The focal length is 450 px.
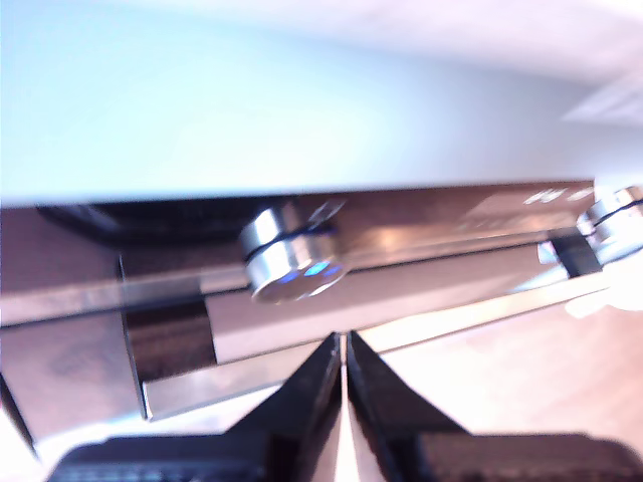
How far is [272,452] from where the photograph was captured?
0.057 metres

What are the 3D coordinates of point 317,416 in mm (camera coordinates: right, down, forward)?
(-3, 33, 89)

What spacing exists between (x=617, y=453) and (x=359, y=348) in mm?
68

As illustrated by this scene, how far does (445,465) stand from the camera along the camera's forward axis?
0.053 meters

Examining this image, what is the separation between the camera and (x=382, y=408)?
0.287ft

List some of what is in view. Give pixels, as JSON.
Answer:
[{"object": "switch", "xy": [291, 262]}]

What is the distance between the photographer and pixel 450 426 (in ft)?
0.268

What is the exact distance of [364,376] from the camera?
3.99 inches

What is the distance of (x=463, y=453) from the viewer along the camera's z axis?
0.179 feet

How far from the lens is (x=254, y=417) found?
0.285 ft

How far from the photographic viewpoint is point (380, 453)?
0.267ft

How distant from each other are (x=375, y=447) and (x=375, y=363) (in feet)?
0.082

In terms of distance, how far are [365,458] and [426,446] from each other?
4.7 cm

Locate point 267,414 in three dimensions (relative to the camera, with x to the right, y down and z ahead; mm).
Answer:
(-12, 32, 87)
